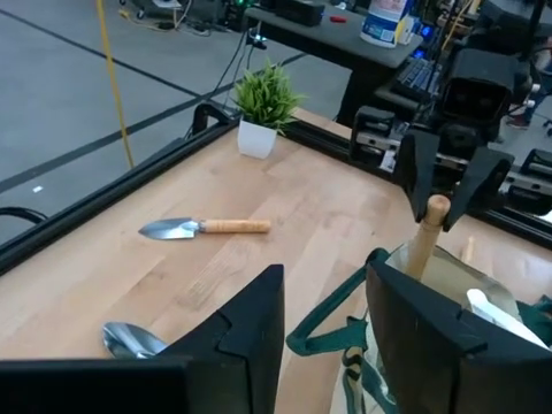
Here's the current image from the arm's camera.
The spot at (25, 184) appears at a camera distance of 1757 mm.
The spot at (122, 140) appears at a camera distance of 2235 mm.
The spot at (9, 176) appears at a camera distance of 1776 mm.
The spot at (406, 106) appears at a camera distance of 974 mm.
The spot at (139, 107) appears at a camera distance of 2641 mm.
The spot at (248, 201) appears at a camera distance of 583 mm.
